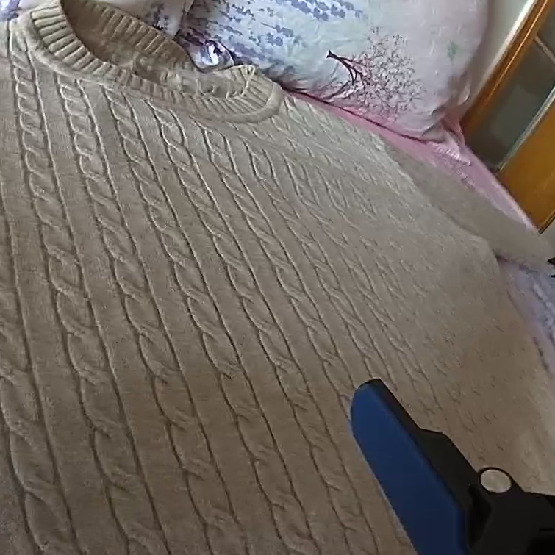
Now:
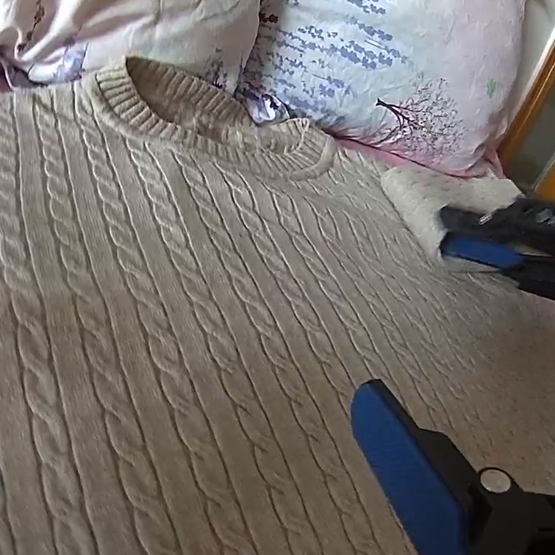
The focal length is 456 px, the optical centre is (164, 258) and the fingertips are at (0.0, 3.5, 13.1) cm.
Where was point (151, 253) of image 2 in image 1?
[64, 180]
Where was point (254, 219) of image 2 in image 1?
[182, 153]
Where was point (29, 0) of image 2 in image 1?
out of view
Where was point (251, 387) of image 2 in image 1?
[157, 316]
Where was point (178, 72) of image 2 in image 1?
[116, 12]
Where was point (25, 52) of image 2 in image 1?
out of view
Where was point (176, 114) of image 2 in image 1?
[112, 54]
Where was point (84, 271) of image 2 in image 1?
out of view
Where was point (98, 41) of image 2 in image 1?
out of view
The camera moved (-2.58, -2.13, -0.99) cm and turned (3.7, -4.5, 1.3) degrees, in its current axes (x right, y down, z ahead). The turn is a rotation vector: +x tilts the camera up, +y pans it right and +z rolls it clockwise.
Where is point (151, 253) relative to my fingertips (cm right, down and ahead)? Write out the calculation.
Match in image 1: (64, 180)
Lens distortion: small
Corrected for the turn = (64, 180) rotated by (-3.7, 4.5, -1.3) degrees = (100, 213)
Shift in x = 100 - 151 = -51 px
Pixels from centre = 100 - 164 = -64 px
Depth = (focal length * move right - pixels from centre * move ahead) / shift = (456 * (-2.58) - (-64) * (-0.99)) / (-51) = (-1176.48 - 63.36) / (-51) = -1239.84 / (-51) = 24.3 cm
Right of the camera = (x - centre x) * depth / focal length = (151 - 164) * 24.3 / 456 = -0.7 cm
Down from the camera = (y - centre y) * depth / focal length = (253 - 258) * 24.3 / 456 = -0.3 cm
From the fingertips = (right, down, depth) - fingertips = (-0.7, -0.3, 24.3) - (0.0, 3.5, 13.1) = (-0.7, -3.8, 11.2) cm
If I closed now, would that point be between the fingertips? no
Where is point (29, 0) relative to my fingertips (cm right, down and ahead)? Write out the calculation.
Match in image 1: out of view, so can't triangulate
Depth by eye: about 26.2 cm
Right of the camera: about -9.1 cm
Down from the camera: about -17.4 cm
From the fingertips = (right, down, depth) - fingertips = (-9.1, -17.4, 26.2) - (0.0, 3.5, 13.1) = (-9.1, -20.9, 13.1) cm
If I closed now, would that point be between the fingertips? no
